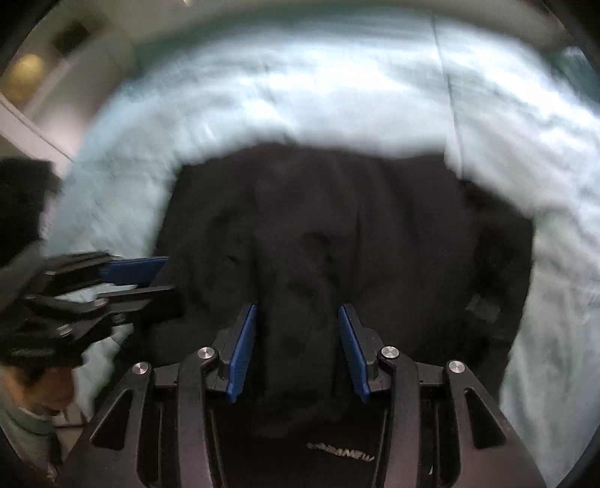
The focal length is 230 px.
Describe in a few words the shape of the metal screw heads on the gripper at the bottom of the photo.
Small and round
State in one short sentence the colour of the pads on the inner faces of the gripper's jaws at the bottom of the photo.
The pads are blue.
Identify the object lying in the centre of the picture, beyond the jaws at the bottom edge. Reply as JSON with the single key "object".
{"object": "piece of dark fabric"}
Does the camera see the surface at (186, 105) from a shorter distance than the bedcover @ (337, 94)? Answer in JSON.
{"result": false}
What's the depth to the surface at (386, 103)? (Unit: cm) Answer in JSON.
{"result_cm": 28.1}
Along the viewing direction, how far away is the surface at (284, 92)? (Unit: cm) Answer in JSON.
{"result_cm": 33.6}
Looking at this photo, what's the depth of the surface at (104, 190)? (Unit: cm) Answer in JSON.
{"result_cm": 40.3}
